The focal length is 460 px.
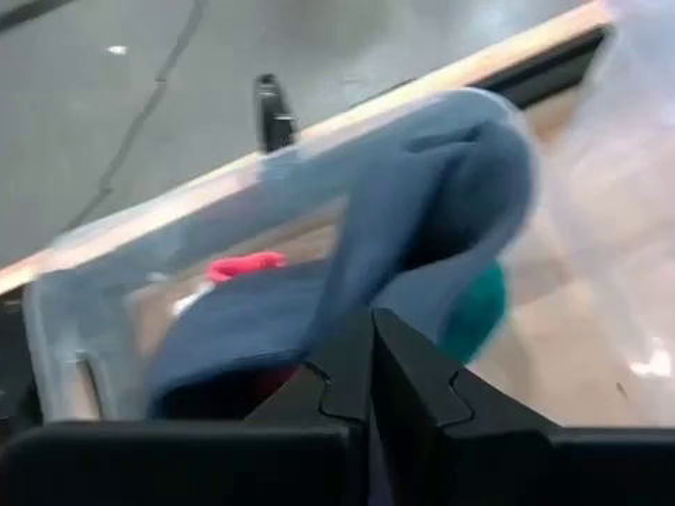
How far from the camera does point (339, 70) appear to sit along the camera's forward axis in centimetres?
122.6

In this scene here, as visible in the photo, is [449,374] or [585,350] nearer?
[449,374]

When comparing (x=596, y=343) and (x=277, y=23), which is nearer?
(x=596, y=343)

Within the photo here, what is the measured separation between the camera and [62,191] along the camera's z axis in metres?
1.194

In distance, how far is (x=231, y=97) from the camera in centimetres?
123.0

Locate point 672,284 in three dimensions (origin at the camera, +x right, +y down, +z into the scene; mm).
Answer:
(170, 16, 233)

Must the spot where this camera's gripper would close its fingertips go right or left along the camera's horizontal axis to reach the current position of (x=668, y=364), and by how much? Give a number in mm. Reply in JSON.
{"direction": "right", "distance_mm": 154}

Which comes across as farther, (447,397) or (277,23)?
(277,23)

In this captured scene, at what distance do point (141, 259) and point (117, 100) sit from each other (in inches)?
48.53

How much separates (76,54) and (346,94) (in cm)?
81.3

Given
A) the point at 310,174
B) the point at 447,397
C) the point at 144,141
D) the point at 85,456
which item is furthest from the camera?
the point at 144,141

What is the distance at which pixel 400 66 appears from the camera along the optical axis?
3.987 feet

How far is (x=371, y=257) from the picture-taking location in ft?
0.455

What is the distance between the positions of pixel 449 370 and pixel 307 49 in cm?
131.9

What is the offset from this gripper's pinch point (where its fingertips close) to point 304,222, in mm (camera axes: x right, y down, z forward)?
(-26, -36, 138)

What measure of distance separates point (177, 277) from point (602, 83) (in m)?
0.264

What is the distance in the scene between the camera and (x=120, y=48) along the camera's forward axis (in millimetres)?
1303

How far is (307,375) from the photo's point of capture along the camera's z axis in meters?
0.071

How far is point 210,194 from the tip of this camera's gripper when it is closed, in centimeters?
12.9

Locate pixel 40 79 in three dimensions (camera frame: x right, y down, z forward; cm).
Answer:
(-86.6, -50.6, 129.5)

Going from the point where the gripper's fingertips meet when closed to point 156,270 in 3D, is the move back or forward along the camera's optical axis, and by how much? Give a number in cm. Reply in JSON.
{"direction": "forward", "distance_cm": 12.6}

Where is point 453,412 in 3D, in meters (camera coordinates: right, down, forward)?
(0.015, 0.021, 0.061)

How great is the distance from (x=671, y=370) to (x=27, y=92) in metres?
1.591

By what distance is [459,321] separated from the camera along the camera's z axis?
0.207m

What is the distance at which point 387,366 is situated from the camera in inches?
3.26

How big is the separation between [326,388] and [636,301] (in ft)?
0.739

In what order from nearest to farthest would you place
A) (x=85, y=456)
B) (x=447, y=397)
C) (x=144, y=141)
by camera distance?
(x=85, y=456) → (x=447, y=397) → (x=144, y=141)
